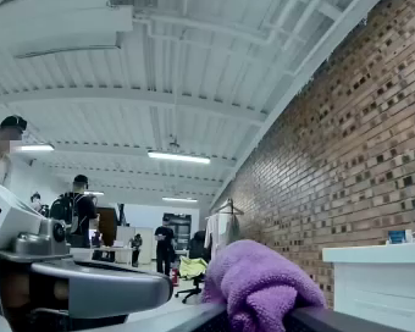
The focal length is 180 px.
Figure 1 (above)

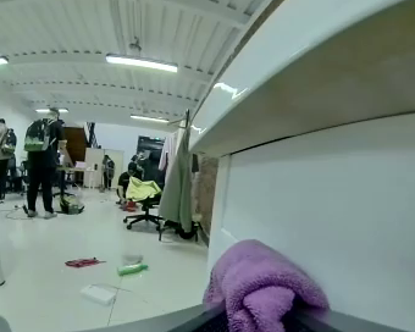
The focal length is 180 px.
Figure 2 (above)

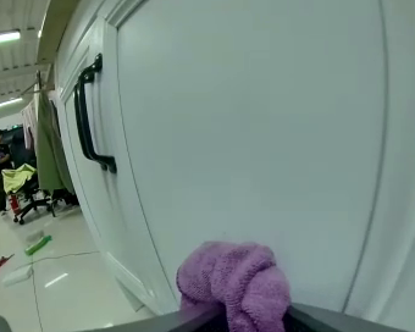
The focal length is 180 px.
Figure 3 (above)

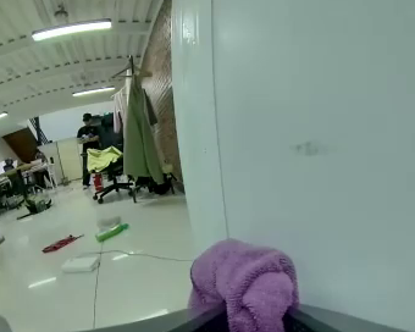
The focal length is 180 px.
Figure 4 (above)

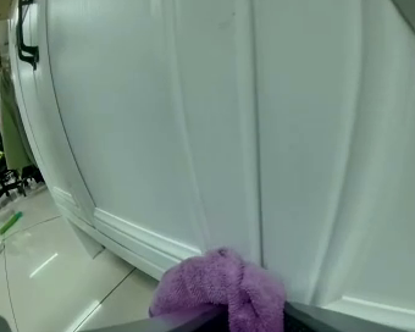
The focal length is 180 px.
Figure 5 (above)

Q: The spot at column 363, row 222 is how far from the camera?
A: about 0.05 meters
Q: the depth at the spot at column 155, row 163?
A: about 0.12 meters
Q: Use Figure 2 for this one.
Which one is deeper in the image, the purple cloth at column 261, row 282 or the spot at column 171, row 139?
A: the spot at column 171, row 139
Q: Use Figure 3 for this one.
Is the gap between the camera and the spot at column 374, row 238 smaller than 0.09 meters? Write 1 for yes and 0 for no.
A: 1
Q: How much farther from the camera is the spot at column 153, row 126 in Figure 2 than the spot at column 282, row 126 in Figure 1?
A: 3.26 meters
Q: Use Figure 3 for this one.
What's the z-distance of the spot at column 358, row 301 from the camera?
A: about 0.05 meters
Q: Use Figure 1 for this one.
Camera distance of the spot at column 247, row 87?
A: about 2.48 meters
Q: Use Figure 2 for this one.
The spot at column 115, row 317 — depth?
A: about 0.73 meters
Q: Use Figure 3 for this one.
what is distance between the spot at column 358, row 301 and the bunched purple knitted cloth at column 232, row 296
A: about 0.06 meters
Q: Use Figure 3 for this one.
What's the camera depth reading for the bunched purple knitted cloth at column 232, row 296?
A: about 0.08 meters
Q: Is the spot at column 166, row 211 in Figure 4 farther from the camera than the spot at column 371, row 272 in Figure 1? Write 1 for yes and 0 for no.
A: 1
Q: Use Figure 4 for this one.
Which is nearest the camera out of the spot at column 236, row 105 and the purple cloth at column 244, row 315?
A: the purple cloth at column 244, row 315
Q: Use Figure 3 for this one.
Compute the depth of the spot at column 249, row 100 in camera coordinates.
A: about 0.08 meters
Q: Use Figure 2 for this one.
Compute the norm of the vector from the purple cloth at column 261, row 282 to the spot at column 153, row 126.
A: about 5.63 meters
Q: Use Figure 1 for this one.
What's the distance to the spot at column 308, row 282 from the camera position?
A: about 0.07 meters
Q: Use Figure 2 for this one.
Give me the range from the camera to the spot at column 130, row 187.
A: about 2.60 meters
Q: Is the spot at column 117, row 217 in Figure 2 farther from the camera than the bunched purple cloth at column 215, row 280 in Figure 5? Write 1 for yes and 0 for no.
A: 1
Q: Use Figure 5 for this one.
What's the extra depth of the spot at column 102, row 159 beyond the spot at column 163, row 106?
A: about 0.07 meters
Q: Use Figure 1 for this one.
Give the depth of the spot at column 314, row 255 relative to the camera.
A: about 1.13 meters
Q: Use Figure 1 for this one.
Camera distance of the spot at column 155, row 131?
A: about 3.53 meters
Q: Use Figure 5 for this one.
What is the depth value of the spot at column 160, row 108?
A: about 0.10 meters
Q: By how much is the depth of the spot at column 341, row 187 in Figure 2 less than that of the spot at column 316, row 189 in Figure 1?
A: 1.21 meters
